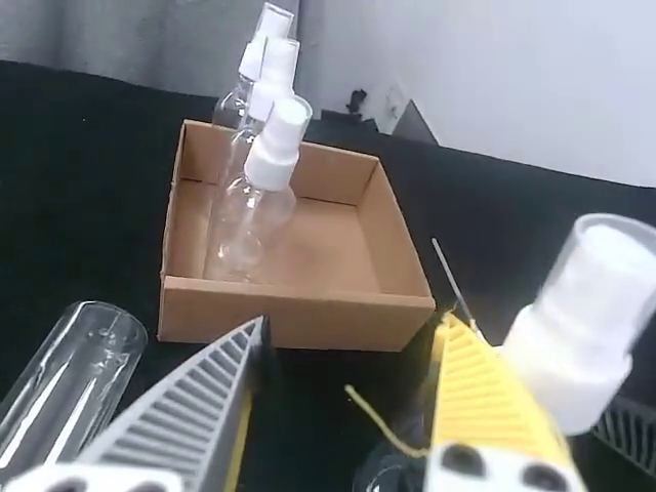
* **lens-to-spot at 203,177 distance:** 37.5 cm
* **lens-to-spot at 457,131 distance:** 116.4 cm
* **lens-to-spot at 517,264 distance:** 42.0 cm
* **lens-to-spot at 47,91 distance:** 41.1 cm
